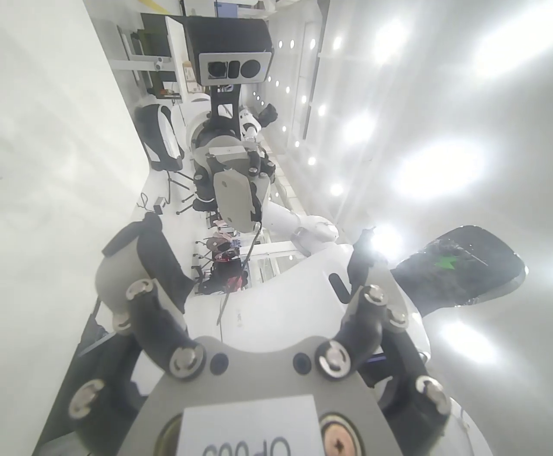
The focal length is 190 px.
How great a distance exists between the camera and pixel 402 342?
0.072 metres

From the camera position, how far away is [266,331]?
0.390 m

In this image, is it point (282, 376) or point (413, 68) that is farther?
point (413, 68)

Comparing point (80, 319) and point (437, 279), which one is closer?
point (80, 319)

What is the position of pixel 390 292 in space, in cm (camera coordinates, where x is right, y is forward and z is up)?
(5.4, 8.4, -2.9)

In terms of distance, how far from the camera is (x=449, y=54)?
3.032 m

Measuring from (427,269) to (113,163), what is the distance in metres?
0.810

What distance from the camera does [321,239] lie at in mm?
618

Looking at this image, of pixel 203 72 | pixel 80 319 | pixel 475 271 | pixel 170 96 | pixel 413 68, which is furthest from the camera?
pixel 413 68

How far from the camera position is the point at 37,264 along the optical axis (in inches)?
10.35

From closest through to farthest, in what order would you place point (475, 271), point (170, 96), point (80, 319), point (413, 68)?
point (80, 319)
point (475, 271)
point (170, 96)
point (413, 68)

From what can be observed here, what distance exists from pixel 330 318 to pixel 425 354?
198 mm

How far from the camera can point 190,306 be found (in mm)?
448

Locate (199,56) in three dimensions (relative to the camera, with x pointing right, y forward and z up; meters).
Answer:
(-0.051, 0.147, 0.129)

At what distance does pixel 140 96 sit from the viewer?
2267mm

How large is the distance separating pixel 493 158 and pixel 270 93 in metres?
6.265

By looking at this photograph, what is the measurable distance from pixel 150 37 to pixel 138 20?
0.526 metres

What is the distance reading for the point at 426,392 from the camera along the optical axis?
60 millimetres

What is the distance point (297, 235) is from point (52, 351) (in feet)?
1.875

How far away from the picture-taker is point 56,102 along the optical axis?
32.3cm

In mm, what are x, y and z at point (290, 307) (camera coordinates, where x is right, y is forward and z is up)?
(53, 416, -176)

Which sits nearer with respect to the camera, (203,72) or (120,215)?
(203,72)

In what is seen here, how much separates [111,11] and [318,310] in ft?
9.984
